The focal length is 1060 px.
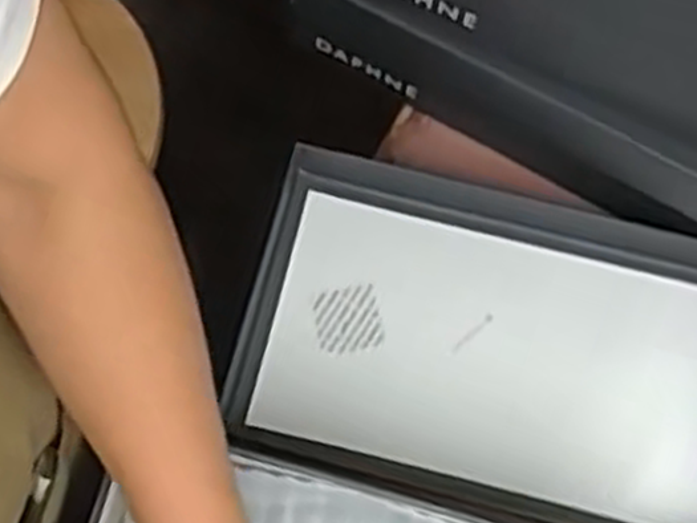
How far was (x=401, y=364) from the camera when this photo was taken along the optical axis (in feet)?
2.119

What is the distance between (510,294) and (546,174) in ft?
0.276

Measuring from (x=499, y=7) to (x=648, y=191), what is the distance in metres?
0.149

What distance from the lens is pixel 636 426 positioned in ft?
2.083

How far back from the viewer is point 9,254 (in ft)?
1.270

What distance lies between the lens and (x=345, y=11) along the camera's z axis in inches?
24.75

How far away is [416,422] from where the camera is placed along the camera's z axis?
24.89 inches

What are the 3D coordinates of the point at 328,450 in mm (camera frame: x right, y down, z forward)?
(-12, 112, 625)

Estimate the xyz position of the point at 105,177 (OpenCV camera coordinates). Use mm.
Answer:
(-86, -30, 371)

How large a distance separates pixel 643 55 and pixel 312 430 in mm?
277

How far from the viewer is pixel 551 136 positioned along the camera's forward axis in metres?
0.632

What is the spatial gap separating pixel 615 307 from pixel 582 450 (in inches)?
3.64

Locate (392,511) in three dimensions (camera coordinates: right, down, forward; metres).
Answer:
(0.022, 0.129, 0.545)

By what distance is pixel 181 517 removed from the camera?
0.444 metres

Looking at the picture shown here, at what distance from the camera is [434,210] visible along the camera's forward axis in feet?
2.194

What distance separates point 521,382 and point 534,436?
0.033 m

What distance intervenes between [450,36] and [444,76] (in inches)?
1.50

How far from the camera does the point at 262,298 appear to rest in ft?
2.158
